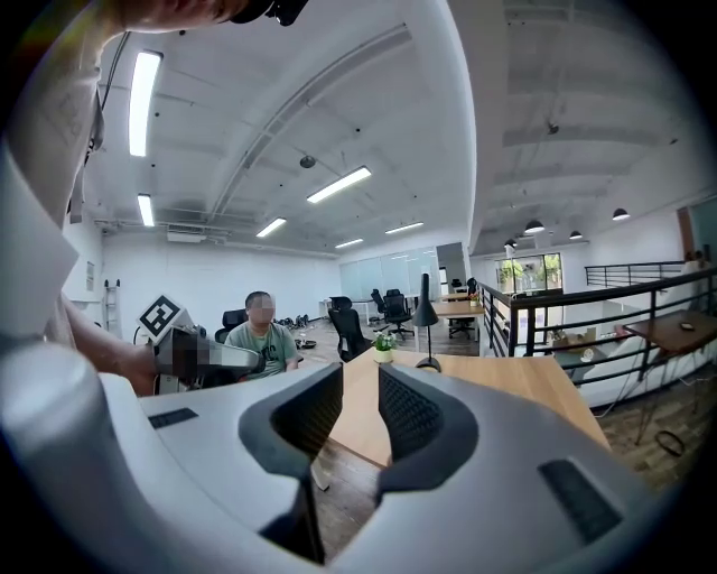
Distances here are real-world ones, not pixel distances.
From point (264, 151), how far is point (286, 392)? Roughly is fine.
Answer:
around 3.4 m
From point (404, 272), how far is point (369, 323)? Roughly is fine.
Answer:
around 2.1 m
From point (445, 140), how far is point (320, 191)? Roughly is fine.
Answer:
around 2.4 m
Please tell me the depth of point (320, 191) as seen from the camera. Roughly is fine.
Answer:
around 2.4 m
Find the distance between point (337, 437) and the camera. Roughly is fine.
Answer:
around 0.4 m
